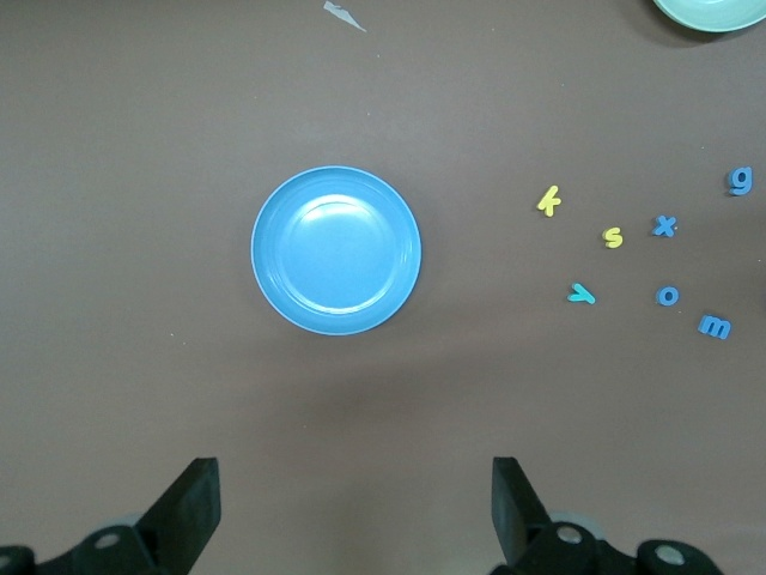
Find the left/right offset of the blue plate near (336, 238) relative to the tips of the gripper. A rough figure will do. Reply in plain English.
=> The side-to-side move that centers the gripper on the blue plate near (336, 238) is 0.05m to the left.
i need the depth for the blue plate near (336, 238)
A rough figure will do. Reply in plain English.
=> The distance from the camera to the blue plate near (336, 238) is 0.56m.
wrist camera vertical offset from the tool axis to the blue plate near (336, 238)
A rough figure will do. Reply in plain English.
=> Viewed through the wrist-mounted camera, the blue plate near (336, 238) is displaced vertically from the gripper's boresight by 0.09m up.
